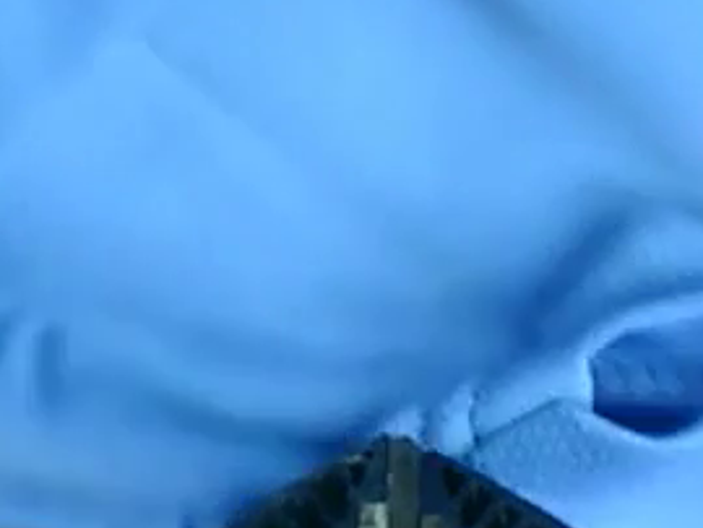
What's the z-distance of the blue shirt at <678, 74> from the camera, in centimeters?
14.5cm
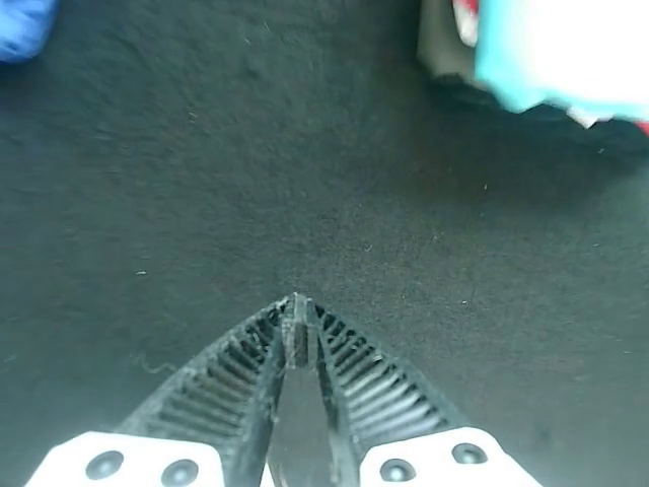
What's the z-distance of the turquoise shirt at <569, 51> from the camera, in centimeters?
17.3cm
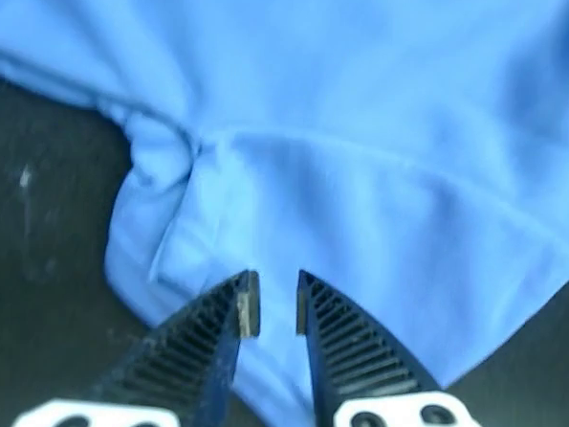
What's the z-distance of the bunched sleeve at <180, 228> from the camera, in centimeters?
13.7cm
